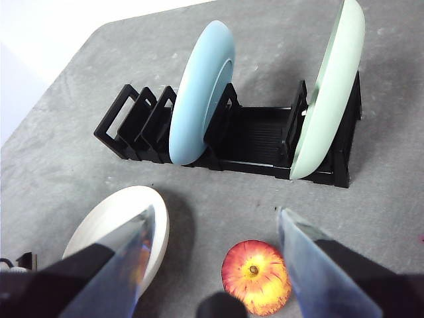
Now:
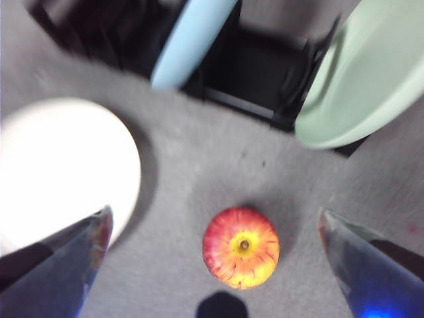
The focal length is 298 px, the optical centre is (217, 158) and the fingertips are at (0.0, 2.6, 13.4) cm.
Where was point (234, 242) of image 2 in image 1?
[245, 269]
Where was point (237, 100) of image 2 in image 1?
[245, 163]
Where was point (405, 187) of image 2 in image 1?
[406, 203]
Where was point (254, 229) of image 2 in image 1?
[259, 254]
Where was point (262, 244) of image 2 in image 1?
[267, 266]
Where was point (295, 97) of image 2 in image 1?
[287, 148]
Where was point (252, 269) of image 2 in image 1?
[260, 287]
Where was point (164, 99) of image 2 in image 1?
[192, 175]
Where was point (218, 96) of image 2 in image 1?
[231, 164]
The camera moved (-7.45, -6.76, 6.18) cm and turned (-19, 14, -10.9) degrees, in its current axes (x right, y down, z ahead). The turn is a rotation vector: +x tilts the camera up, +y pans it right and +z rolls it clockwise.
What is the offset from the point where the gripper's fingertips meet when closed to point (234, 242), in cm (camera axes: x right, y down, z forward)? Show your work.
Match in image 1: (245, 269)
Lens distortion: small
With the camera's turn undone = (245, 269) rotated by (19, -14, 10.9) degrees = (161, 163)
Shift in y = 163 - 242 = -79 px
Pixels from centre = 163 - 158 = 5 px
Depth = (focal length * move down - pixels from centre * move ahead) / shift = (298 * (-6.76) - 5 * 6.18) / (-79) = (-2014.48 - 30.9) / (-79) = -2045.38 / (-79) = 25.9 cm
Right of the camera = (x - centre x) * depth / focal length = (234 - 217) * 25.9 / 298 = 1.5 cm
Down from the camera = (y - centre y) * depth / focal length = (242 - 158) * 25.9 / 298 = 7.3 cm
From the fingertips = (right, down, depth) - fingertips = (1.5, 7.3, 25.9) - (0.0, 2.6, 13.4) = (1.5, 4.7, 12.5) cm
Is that point where the fingertips would close? no
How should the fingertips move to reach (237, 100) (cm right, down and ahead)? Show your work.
Match in image 1: (245, 163)
Lens distortion: small
With the camera's turn undone = (245, 163) rotated by (19, -14, 10.9) degrees = (179, 59)
Shift in x = 179 - 237 = -58 px
Pixels from centre = 179 - 217 = -38 px
Depth = (focal length * move right - pixels from centre * move ahead) / shift = (298 * (-7.45) - (-38) * 6.18) / (-58) = (-2220.1 - (-234.84)) / (-58) = -1985.26 / (-58) = 34.2 cm
Right of the camera = (x - centre x) * depth / focal length = (237 - 217) * 34.2 / 298 = 2.3 cm
Down from the camera = (y - centre y) * depth / focal length = (100 - 158) * 34.2 / 298 = -6.7 cm
From the fingertips = (right, down, depth) - fingertips = (2.3, -6.7, 34.2) - (0.0, 2.6, 13.4) = (2.3, -9.3, 20.8) cm
Is that point where the fingertips would close? no
